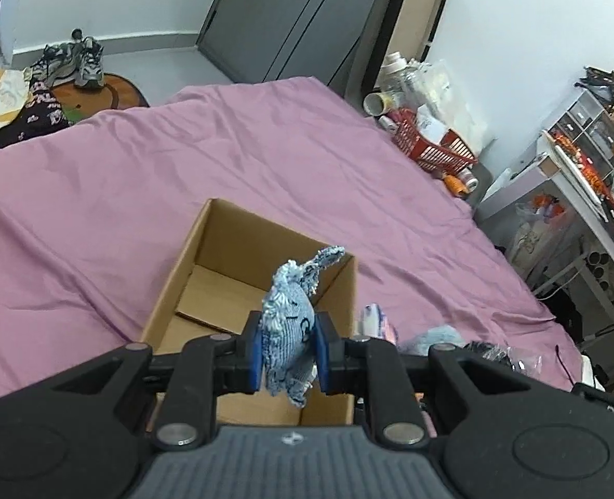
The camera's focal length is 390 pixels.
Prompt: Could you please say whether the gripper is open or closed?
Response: The gripper is closed around a crumpled, grey-blue fabric-like item.

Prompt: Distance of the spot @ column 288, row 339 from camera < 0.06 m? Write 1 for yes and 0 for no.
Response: 0

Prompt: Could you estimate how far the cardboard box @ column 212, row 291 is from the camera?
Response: The camera is 0.375 m from the cardboard box @ column 212, row 291.

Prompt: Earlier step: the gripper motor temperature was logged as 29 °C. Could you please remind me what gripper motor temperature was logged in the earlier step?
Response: The logged gripper motor temperature was 29 °C.

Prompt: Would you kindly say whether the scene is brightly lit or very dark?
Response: Brightly lit

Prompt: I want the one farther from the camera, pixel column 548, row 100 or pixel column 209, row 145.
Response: Probably pixel column 548, row 100.

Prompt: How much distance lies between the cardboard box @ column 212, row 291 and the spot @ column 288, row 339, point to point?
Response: Somewhere around 0.256 m.

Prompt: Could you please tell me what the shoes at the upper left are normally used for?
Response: Wearing on the feet

